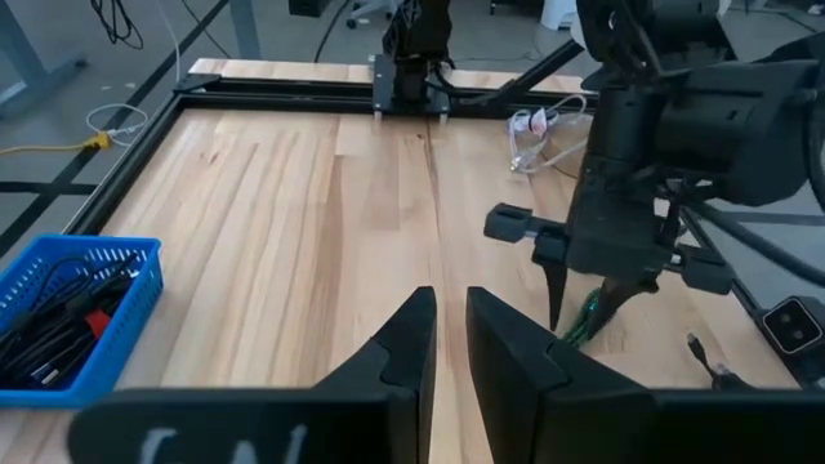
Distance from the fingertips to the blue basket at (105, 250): 417 millimeters.
